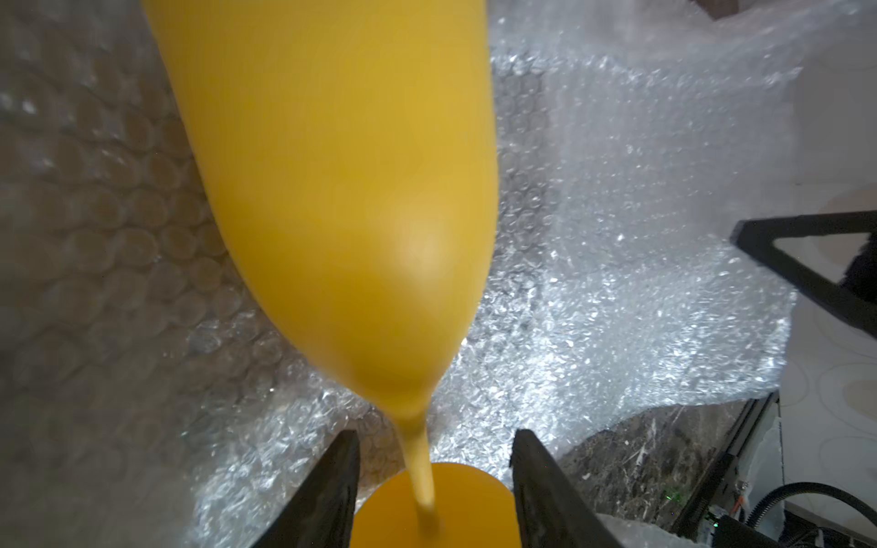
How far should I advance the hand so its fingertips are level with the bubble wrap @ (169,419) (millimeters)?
approx. 10 mm
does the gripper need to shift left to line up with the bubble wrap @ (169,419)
yes
